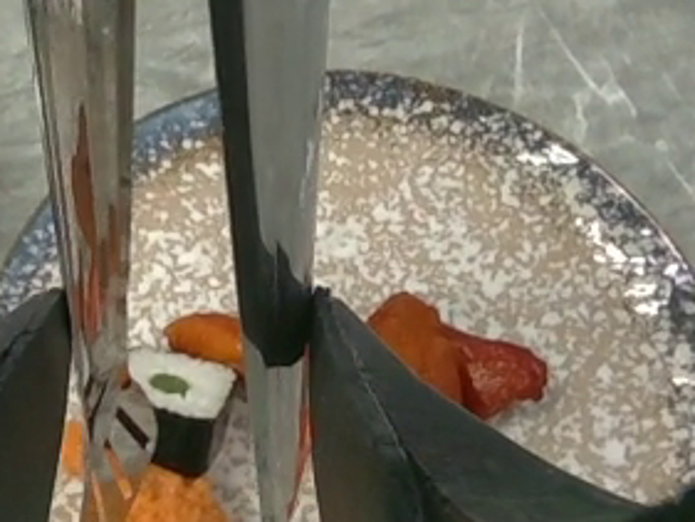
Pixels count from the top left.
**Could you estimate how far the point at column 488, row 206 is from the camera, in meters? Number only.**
0.402

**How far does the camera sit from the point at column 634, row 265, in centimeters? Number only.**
39.0

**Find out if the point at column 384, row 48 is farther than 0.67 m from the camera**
nope

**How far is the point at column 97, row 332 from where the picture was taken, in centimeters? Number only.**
15.7

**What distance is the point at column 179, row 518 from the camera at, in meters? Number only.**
0.309

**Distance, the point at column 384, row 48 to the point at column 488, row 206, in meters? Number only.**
0.092

